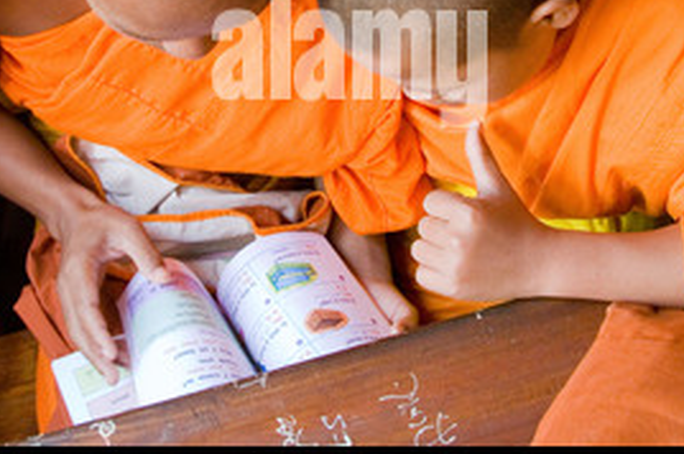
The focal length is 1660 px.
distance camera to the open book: 135 cm
